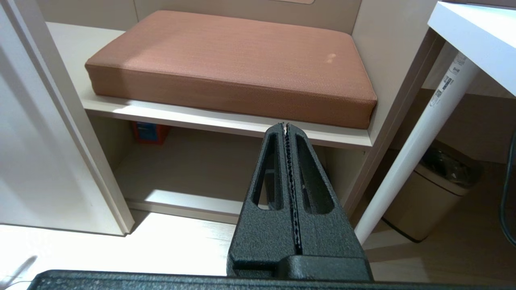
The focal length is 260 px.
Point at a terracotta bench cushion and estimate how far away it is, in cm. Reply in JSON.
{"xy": [242, 56], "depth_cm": 66.8}
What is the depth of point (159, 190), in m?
0.89
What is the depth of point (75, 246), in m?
0.79
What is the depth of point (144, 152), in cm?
100.4
